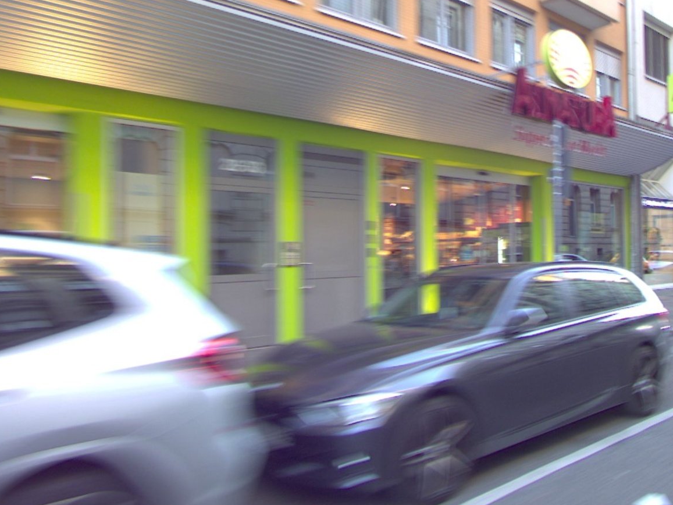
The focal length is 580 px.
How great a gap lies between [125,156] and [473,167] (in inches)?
256

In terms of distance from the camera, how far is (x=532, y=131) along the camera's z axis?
421 inches

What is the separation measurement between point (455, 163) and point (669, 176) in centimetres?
1048

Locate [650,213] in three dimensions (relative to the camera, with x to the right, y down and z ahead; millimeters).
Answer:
(10448, -1253, 18498)

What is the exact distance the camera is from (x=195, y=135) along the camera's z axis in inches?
304

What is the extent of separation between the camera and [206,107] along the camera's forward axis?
25.6 feet

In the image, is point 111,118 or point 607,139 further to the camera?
point 607,139

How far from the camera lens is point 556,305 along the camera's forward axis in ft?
15.6

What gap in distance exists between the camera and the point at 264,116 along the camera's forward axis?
8.32 meters

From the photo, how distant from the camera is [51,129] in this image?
7.04m

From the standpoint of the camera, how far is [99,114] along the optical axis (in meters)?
7.02

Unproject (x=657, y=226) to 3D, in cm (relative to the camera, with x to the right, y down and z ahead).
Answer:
(1000, -78, 1730)

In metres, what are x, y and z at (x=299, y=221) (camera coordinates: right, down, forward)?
(-0.54, -0.44, 8.70)

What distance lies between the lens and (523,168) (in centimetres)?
1210

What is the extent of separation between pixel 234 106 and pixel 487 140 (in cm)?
506

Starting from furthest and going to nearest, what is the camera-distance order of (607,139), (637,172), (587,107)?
(637,172) > (607,139) > (587,107)

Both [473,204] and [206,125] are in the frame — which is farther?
[473,204]

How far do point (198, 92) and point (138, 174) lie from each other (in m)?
1.25

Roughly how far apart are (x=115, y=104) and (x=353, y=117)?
3423 millimetres

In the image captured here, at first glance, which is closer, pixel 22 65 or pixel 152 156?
pixel 22 65

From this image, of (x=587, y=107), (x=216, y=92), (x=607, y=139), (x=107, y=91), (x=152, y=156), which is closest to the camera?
(x=107, y=91)

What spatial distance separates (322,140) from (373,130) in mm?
1049

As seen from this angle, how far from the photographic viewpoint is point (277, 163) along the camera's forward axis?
846cm
